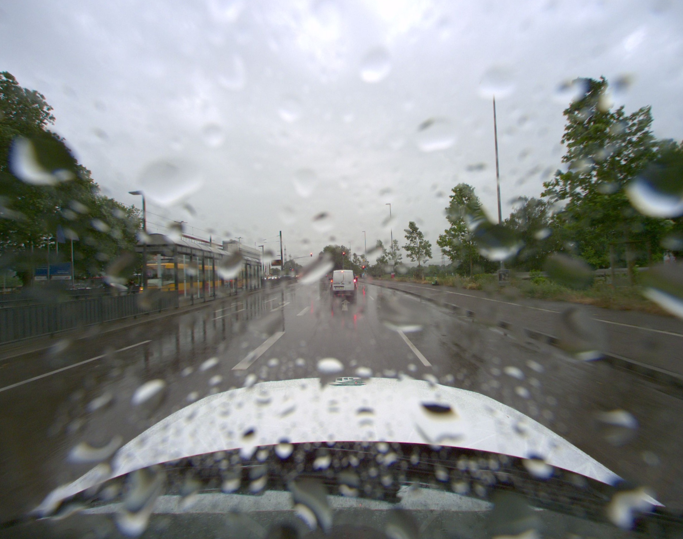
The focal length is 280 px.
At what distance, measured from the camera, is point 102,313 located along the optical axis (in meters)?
7.89

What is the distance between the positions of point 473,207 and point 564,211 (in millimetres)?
12426

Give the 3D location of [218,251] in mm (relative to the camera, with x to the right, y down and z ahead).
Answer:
(-7709, -1075, 17474)

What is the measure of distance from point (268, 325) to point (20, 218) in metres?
29.2

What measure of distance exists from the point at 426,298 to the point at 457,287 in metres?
6.54

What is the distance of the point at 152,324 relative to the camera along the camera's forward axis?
906cm

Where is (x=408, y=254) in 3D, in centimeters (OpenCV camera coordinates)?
(861, -192, 3616)

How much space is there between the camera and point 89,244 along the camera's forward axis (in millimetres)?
44806

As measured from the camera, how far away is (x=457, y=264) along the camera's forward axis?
74117mm

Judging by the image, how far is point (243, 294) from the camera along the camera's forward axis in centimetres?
1986

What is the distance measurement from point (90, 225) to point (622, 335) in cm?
4097

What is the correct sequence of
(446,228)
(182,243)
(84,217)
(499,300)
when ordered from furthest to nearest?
(84,217) > (446,228) > (182,243) > (499,300)

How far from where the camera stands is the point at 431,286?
2330cm

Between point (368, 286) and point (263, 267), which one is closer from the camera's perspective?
point (263, 267)

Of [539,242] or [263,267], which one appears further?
[539,242]

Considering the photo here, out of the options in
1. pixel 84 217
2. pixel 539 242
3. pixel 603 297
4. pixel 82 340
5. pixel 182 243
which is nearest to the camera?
pixel 82 340

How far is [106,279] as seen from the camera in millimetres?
50620

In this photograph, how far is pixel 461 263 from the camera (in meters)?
71.3

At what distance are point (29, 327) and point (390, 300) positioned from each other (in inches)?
1615

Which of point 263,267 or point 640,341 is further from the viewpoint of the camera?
point 263,267

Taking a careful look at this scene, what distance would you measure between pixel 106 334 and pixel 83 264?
165 ft

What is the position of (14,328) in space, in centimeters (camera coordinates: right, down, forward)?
(-678, 120, 573)

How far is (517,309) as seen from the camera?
943 centimetres
